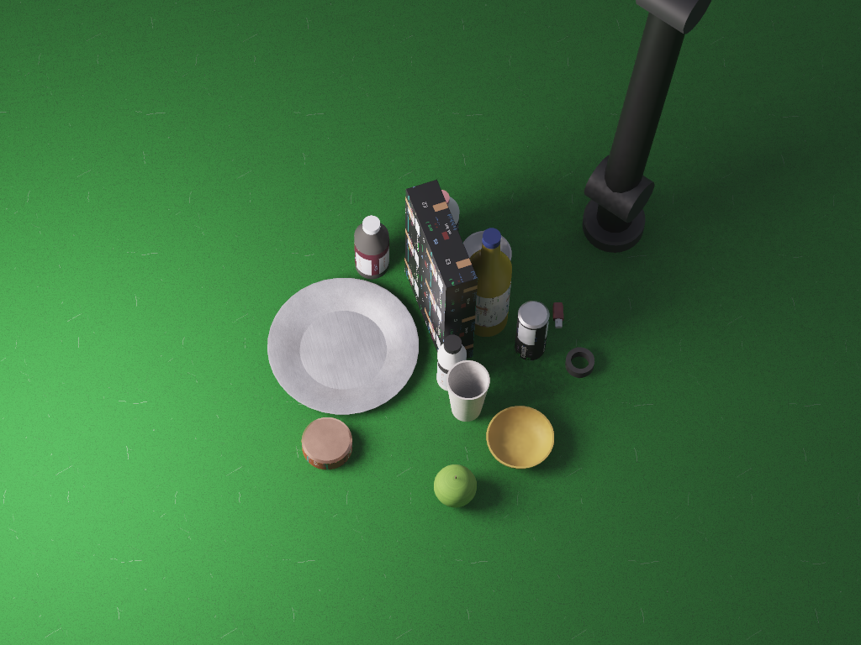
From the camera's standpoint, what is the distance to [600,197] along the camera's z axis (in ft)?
13.804

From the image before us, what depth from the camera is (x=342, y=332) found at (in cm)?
425.0

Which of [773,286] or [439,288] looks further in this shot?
[773,286]

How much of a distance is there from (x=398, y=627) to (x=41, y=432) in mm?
697

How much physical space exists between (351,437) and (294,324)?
24.3cm

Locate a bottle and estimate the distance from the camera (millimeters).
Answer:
(372, 248), 4202 millimeters

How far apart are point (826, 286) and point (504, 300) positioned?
588 millimetres

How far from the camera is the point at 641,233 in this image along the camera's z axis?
169.80 inches

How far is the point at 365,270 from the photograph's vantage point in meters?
4.276

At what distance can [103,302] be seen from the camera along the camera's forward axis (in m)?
4.273

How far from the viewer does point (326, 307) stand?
13.997ft

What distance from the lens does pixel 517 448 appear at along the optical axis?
13.642 feet

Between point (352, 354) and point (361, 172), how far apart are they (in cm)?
36.2

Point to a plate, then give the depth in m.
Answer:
(343,346), 4.238 m

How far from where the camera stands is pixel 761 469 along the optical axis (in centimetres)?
415.2

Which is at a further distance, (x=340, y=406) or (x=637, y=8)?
(x=637, y=8)

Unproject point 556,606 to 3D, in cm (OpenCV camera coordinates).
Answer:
(20.6, 46.7, 404.0)

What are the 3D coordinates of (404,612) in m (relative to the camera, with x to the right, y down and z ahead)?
(-0.043, 0.476, 4.033)
